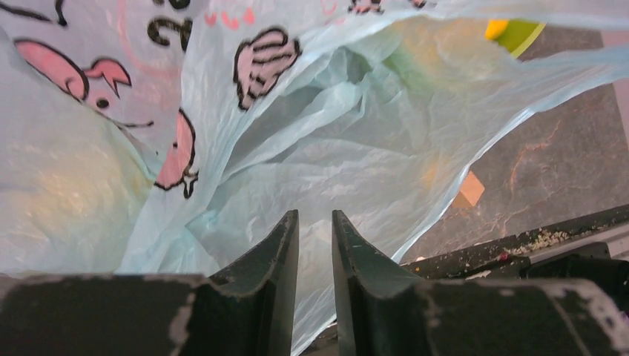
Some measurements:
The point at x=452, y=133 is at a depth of 27 cm.
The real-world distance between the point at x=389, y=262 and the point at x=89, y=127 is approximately 17 cm.
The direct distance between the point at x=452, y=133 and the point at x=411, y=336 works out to 26 cm.
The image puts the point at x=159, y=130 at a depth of 18 cm.
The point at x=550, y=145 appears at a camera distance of 48 cm.
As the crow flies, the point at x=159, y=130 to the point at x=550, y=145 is 53 cm.
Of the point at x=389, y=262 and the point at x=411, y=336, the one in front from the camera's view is the point at x=411, y=336.
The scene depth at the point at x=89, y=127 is 17 cm.
